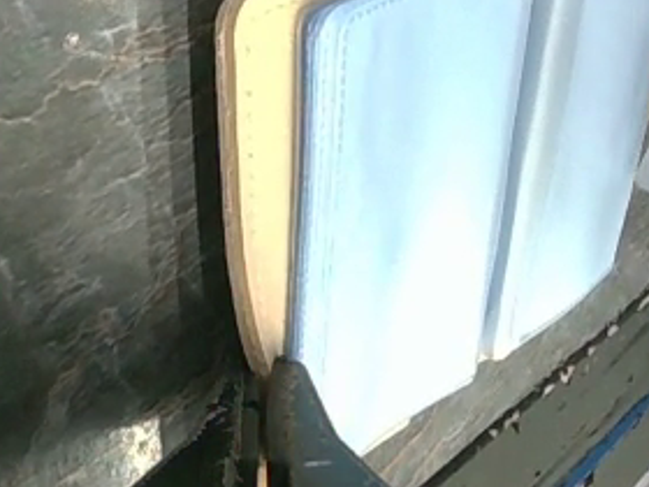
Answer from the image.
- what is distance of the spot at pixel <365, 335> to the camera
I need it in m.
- Around 0.162 metres
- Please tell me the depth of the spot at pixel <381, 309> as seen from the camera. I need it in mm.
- Around 164 millimetres
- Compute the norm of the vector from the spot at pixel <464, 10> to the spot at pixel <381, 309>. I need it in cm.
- Around 5.3 centimetres
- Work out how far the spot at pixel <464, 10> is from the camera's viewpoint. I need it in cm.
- Around 15.0 centimetres
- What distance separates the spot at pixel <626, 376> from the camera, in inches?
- Around 13.5 inches
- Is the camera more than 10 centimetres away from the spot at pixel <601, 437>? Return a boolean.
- True
